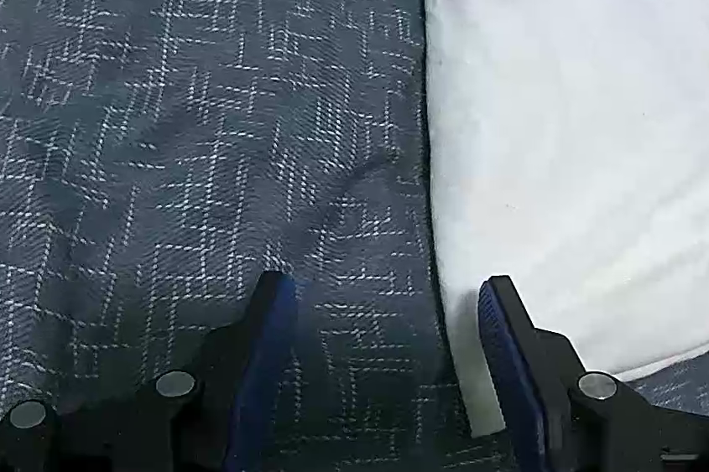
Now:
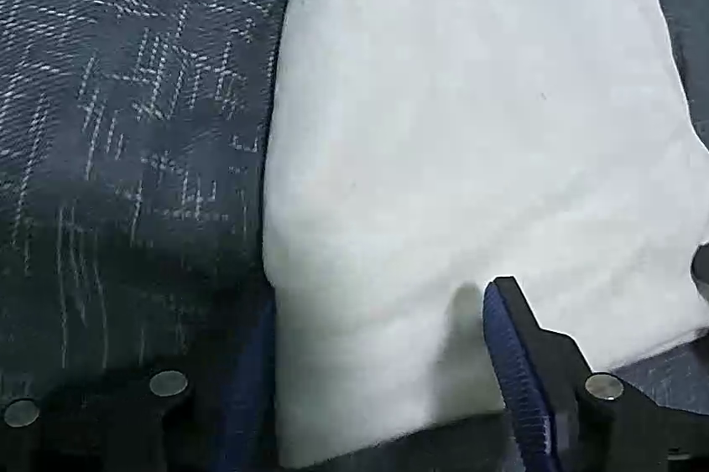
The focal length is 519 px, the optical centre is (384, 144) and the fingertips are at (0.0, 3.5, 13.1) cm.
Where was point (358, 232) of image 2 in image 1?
[517, 239]
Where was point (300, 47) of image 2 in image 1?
[445, 99]
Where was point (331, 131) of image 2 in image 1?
[482, 162]
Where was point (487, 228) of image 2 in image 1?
[616, 224]
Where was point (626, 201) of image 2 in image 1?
out of view
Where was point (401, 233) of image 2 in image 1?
[550, 236]
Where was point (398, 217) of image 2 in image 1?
[545, 224]
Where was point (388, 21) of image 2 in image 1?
[509, 67]
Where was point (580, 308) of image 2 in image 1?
[705, 281]
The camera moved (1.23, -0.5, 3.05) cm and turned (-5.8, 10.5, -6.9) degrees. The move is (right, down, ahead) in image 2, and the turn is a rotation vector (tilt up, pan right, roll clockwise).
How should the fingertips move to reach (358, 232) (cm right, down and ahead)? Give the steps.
Match in image 1: (517, 239)
Lens distortion: small
Without the rotation = (517, 239) rotated by (5.8, -10.5, 6.9) degrees = (409, 193)
Disparity in x = 409 − 358 = 51 px
Pixels from centre = 409 − 384 = 25 px
Depth = (focal length × move right − pixels from centre × move ahead) / disparity = (519 × 1.23 − 25 × 3.05) / 51 = (638.37 − 76.25) / 51 = 562.12 / 51 = 11.0 cm
Right of the camera = (x − centre x) × depth / focal length = (358 − 384) × 11.0 / 519 = -0.6 cm
Down from the camera = (y − centre y) × depth / focal length = (232 − 144) × 11.0 / 519 = 1.9 cm
Offset = (right, down, depth) − fingertips = (-0.6, 1.9, 11.0) − (0.0, 3.5, 13.1) = (-0.6, -1.6, -2.1) cm
Between the fingers? no
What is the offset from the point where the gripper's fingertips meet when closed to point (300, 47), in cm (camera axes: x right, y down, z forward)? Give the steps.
Match in image 1: (445, 99)
Lens distortion: small
Without the rotation = (445, 99) rotated by (5.8, -10.5, 6.9) degrees = (358, 48)
Disparity in x = 358 − 300 = 58 px
Pixels from centre = 358 − 384 = -26 px
Depth = (focal length × move right − pixels from centre × move ahead) / disparity = (519 × 1.23 − (-26) × 3.05) / 58 = (638.37 − (-79.3)) / 58 = 717.67 / 58 = 12.4 cm
Right of the camera = (x − centre x) × depth / focal length = (300 − 384) × 12.4 / 519 = -2.0 cm
Down from the camera = (y − centre y) × depth / focal length = (47 − 144) × 12.4 / 519 = -2.3 cm
Offset = (right, down, depth) − fingertips = (-2.0, -2.3, 12.4) − (0.0, 3.5, 13.1) = (-2.0, -5.8, -0.7) cm
Between the fingers? no
